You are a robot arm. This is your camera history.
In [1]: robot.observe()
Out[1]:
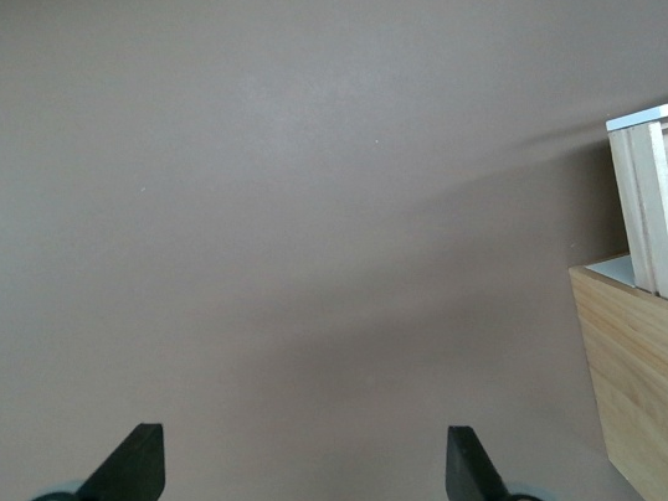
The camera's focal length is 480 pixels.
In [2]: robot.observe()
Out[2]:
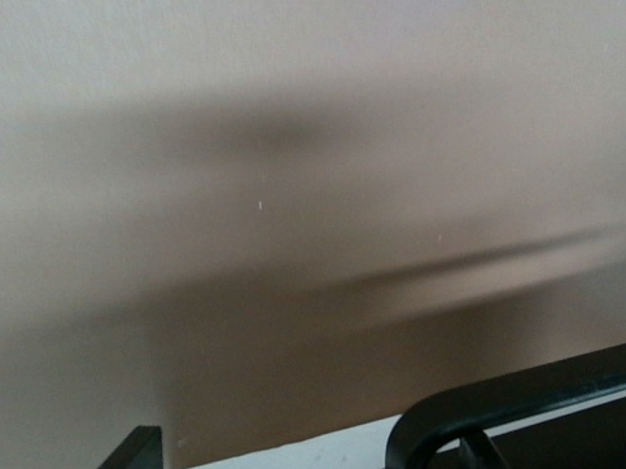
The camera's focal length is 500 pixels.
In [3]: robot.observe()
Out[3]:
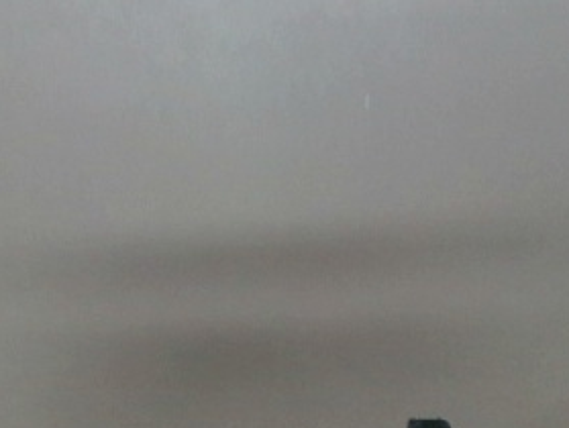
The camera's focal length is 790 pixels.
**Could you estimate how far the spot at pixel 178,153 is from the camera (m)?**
The spot at pixel 178,153 sits about 0.534 m away.

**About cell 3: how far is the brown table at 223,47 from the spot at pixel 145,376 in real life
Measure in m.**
Roughly 0.234 m.

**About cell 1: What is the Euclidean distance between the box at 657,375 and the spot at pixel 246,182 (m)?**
My estimate is 0.452 m.

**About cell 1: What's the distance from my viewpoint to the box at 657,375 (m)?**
It's roughly 0.424 m from the lens.

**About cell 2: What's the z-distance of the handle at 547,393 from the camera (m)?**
I'd say 0.137 m.

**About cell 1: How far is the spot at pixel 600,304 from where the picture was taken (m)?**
Roughly 0.503 m.

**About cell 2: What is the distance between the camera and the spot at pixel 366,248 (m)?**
Approximately 0.280 m.

